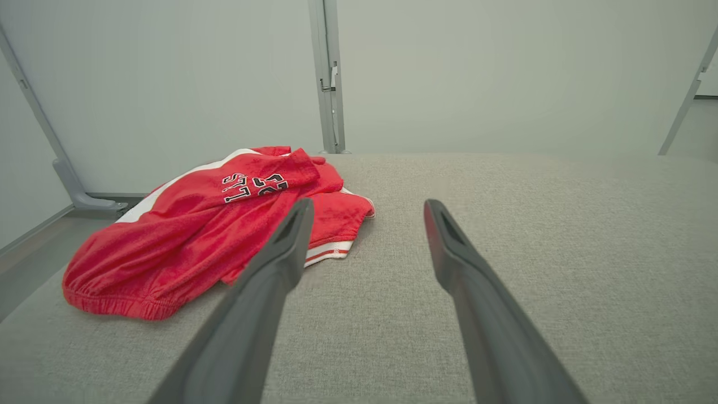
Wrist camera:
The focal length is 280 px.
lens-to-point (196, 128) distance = 79.1 centimeters
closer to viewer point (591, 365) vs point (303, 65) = Point (591, 365)
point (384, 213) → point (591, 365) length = 21.2 centimeters
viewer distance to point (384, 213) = 31.7 centimeters
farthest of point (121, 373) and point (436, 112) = Point (436, 112)
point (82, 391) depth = 19.6 centimeters
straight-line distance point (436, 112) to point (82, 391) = 78.4 centimeters
